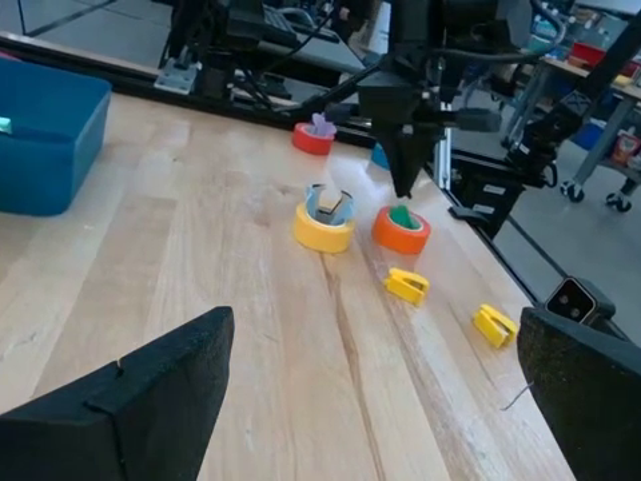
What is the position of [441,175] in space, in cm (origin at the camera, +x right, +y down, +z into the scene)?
(19.6, -10.4, 69.4)

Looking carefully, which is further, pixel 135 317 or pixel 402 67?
pixel 402 67

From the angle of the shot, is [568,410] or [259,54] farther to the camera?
[259,54]

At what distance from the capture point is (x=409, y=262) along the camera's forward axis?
1.492 ft

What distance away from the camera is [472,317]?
0.401m

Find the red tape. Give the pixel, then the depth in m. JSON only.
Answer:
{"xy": [313, 134], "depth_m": 0.654}

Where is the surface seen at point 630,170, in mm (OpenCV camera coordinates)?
(2483, -560, 3361)

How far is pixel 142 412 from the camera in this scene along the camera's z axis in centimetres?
6.6

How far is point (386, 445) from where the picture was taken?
261 mm

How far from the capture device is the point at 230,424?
0.807ft

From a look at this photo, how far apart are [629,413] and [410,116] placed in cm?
35.9

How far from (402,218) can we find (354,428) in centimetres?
27.2

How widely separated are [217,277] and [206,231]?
6.6 cm

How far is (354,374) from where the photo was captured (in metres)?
0.302

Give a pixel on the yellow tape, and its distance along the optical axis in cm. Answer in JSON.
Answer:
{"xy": [325, 231], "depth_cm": 41.8}

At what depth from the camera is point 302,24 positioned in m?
1.305

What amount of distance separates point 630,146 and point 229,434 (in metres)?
4.116

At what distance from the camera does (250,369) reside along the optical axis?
282 millimetres

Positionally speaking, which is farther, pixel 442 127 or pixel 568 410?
pixel 442 127
